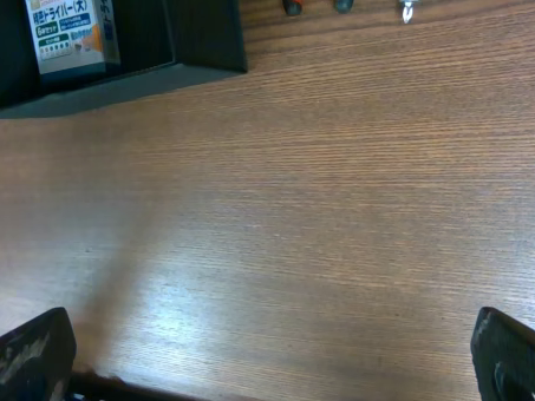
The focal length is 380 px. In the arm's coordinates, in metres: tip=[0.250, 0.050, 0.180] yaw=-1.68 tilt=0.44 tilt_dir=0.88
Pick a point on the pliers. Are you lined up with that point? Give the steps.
Pliers: at (289, 4)
Where the gripper would land: (379, 190)
Error right in the image ≈ -0.064 m
Error up in the image ≈ 0.125 m
Image right, in the arm's axes = (cos(yaw), sin(yaw)) = (cos(-1.68), sin(-1.68)) = (-0.109, -0.994)
Image up, in the arm's axes = (-sin(yaw), cos(yaw)) = (0.994, -0.109)
Move = error right × image right + error up × image up = -0.064 × (-0.109, -0.994) + 0.125 × (0.994, -0.109) = (0.131, 0.050) m
Goal = tip + move = (0.250, 0.050) + (0.131, 0.050) = (0.381, 0.100) m
Length of the move = √(0.131² + 0.050²) = 0.140 m
Lined up (within 0.02 m)? 0.140 ≥ 0.02, so no
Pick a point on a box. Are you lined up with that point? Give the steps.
Box: at (66, 0)
Where the gripper would land: (379, 190)
Error right in the image ≈ -0.250 m
Error up in the image ≈ 0.141 m
Image right, in the arm's axes = (cos(yaw), sin(yaw)) = (cos(-1.68), sin(-1.68)) = (-0.109, -0.994)
Image up, in the arm's axes = (-sin(yaw), cos(yaw)) = (0.994, -0.109)
Move = error right × image right + error up × image up = -0.250 × (-0.109, -0.994) + 0.141 × (0.994, -0.109) = (0.167, 0.233) m
Goal = tip + move = (0.250, 0.050) + (0.167, 0.233) = (0.417, 0.283) m
Length of the move = √(0.167² + 0.233²) = 0.287 m
Lined up (within 0.02 m)? 0.287 ≥ 0.02, so no
